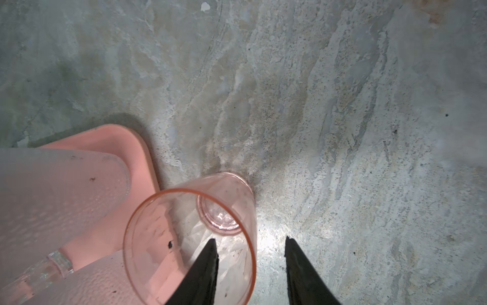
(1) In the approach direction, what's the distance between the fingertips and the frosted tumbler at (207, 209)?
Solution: 6.4 centimeters.
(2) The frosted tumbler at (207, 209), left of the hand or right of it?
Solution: Left.
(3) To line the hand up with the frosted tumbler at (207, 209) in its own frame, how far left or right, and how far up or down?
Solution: 4.1 centimeters to the left, 3.5 centimeters down.
